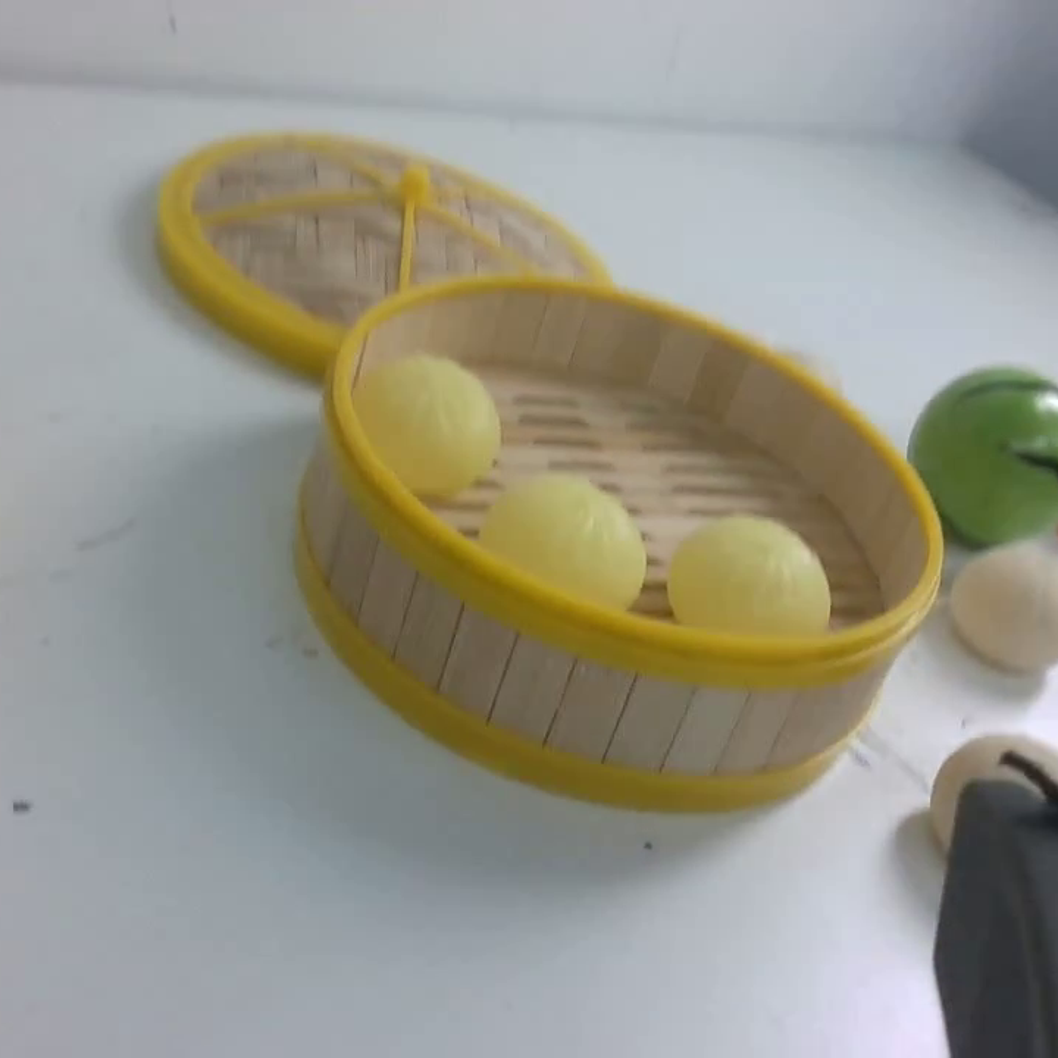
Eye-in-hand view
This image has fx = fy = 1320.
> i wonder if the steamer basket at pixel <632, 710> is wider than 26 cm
no
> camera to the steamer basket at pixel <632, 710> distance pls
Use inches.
15.4 in
